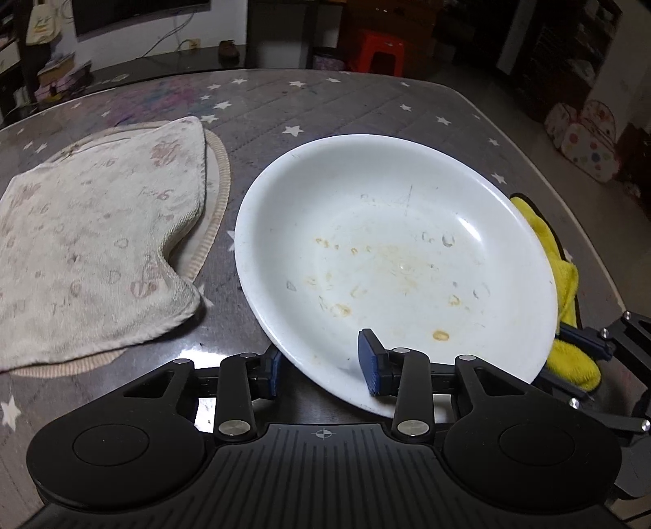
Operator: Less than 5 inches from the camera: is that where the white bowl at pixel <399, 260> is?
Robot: no
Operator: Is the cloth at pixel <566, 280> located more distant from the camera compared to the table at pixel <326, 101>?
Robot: no
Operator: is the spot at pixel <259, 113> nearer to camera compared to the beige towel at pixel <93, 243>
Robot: no
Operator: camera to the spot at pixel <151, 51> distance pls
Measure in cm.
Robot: Maybe 149.0 centimetres.
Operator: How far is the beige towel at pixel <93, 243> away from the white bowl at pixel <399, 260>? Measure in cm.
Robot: Roughly 23.9 centimetres.
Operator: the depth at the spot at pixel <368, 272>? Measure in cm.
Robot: I'd estimate 19.2 centimetres.
